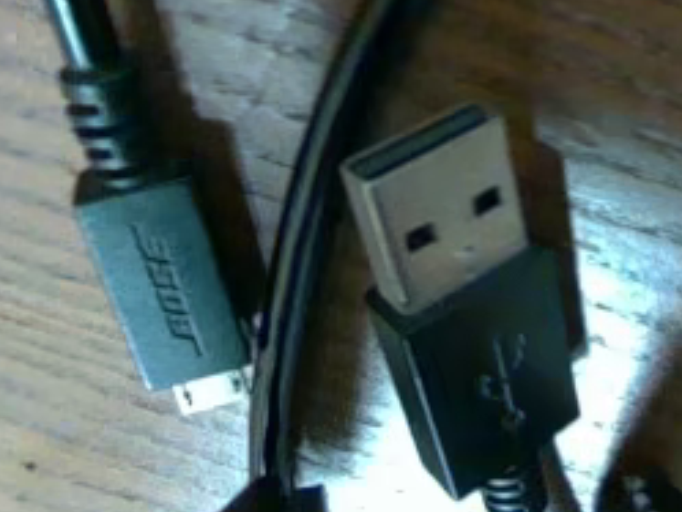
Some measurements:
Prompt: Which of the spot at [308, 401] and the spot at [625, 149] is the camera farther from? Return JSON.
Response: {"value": "spot at [308, 401]"}

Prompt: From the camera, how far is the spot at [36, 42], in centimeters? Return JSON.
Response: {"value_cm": 7.7}

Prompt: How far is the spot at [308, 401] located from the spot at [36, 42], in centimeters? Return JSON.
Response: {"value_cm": 4.2}

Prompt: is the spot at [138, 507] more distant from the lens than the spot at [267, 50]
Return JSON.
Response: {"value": true}

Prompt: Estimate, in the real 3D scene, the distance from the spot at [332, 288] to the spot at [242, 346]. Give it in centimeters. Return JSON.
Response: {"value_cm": 1.0}

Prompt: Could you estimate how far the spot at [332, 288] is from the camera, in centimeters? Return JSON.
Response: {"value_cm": 8.3}

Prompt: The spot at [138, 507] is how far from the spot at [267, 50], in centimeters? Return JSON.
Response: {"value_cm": 6.5}

